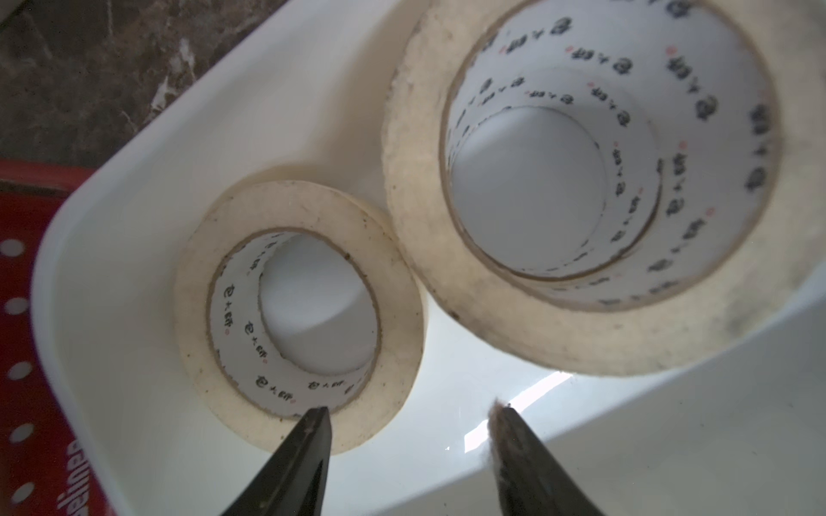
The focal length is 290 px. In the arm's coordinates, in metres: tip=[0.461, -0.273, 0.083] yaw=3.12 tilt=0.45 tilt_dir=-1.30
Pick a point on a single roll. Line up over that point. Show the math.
Single roll: pixel (400, 322)
Spot straight below the gripper: (419, 382)
Error right in the picture: about -0.008 m
Error up in the picture: about 0.024 m
Picture right, in the arm's axes = (cos(yaw), sin(yaw)) = (cos(3.12), sin(3.12)) = (-1.000, 0.022)
Picture up, in the arm's axes = (-sin(yaw), cos(yaw)) = (-0.022, -1.000)
Move = error right * picture right + error up * picture up = -0.008 * (-1.000, 0.022) + 0.024 * (-0.022, -1.000) = (0.007, -0.024) m
Target = tip + move = (0.461, -0.273) + (0.007, -0.024) = (0.468, -0.297) m
Distance to move = sqrt(0.007^2 + (-0.024)^2) = 0.025 m
Lined up already (within 0.02 m)? 0.025 >= 0.02, so no
